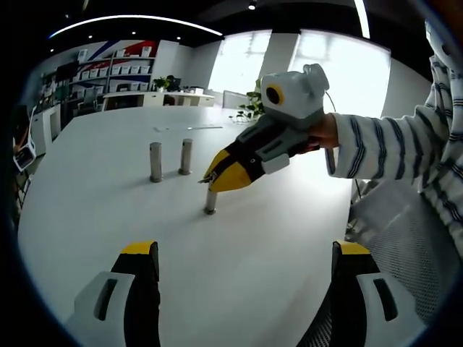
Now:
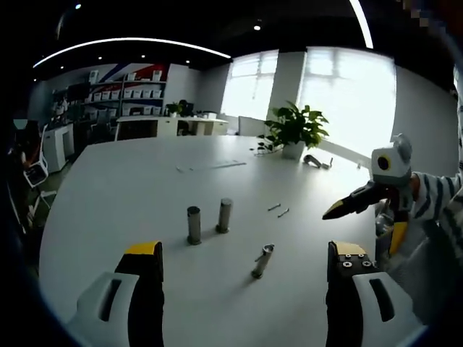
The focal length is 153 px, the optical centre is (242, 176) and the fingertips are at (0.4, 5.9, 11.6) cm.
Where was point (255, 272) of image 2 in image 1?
[207, 208]
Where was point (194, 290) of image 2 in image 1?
[144, 220]
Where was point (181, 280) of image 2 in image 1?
[135, 211]
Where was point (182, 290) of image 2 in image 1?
[134, 220]
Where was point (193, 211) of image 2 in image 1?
[154, 146]
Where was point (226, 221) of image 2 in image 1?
[187, 162]
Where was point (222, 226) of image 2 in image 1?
[184, 168]
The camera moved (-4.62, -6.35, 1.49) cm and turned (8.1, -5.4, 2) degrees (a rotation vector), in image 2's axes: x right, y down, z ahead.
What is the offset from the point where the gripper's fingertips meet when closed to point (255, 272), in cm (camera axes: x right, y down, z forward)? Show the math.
Same point in image 1: (207, 208)
Lens distortion: too large to triangulate
Depth by eye ≈ 18.6 cm
Right of the camera ≈ 1.9 cm
Down from the camera ≈ 13.6 cm
From the fingertips = (right, down, depth) - fingertips = (1.9, 13.6, 18.6) - (0.4, 5.9, 11.6) = (1.5, 7.7, 7.0) cm
Would the fingertips close on that exact spot? no
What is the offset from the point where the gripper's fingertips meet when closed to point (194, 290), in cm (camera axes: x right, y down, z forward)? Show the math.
Same point in image 1: (144, 220)
Lens distortion: too large to triangulate
Depth by eye ≈ 14.9 cm
Right of the camera ≈ -6.2 cm
Down from the camera ≈ 14.7 cm
From the fingertips = (right, down, depth) - fingertips = (-6.2, 14.7, 14.9) - (0.4, 5.9, 11.6) = (-6.6, 8.8, 3.3) cm
Would the fingertips close on that exact spot? no
